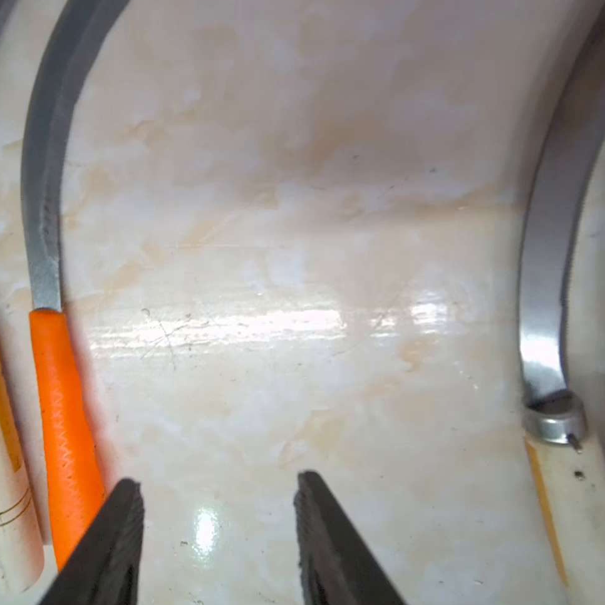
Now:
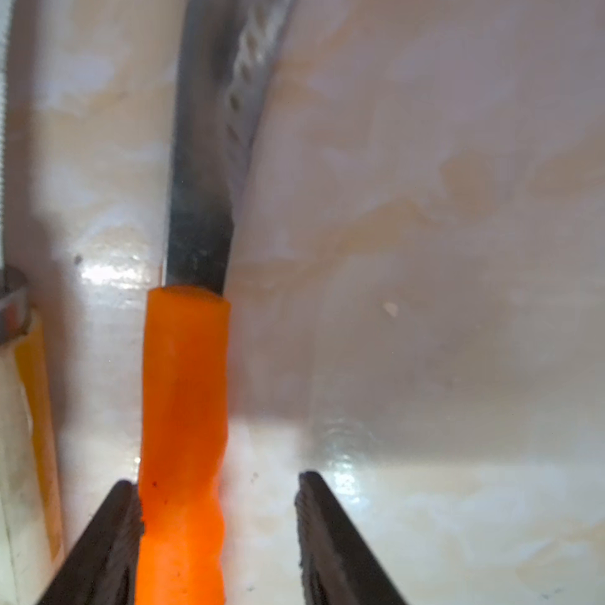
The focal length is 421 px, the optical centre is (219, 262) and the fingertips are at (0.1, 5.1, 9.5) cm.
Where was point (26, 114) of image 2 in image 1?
out of view
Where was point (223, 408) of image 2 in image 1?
[76, 371]
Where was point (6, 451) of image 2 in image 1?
out of view
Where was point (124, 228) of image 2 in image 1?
[23, 289]
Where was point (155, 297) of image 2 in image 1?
[36, 319]
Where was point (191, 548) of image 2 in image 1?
[70, 446]
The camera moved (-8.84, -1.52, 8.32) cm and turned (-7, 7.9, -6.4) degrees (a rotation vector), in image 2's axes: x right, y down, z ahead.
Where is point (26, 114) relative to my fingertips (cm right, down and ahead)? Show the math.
In image 1: out of view, so can't triangulate
Depth by eye ≈ 7.7 cm
Right of the camera ≈ -3.5 cm
Down from the camera ≈ -2.5 cm
Offset = (right, down, depth) − fingertips = (-3.5, -2.5, 7.7) − (0.1, 5.1, 9.5) = (-3.6, -7.6, -1.8) cm
Between the fingers? no
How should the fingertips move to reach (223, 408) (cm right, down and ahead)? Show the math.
In image 1: (76, 371)
Lens distortion: small
Corrected for the turn = (76, 371) rotated by (7, -7.9, 6.4) degrees = (3, 302)
Disparity in x = 3 − 223 = -220 px
Pixels from centre = 3 − 219 = -216 px
Depth = (focal length × move right − pixels from centre × move ahead) / disparity = (421 × (-8.84) − (-216) × 8.32) / (-220) = (-3721.64 − (-1797.12)) / (-220) = -1924.52 / (-220) = 8.7 cm
Right of the camera ≈ 0.1 cm
Down from the camera ≈ 2.8 cm
Offset = (right, down, depth) − fingertips = (0.1, 2.8, 8.7) − (0.1, 5.1, 9.5) = (0.0, -2.3, -0.8) cm
Between the fingers? no
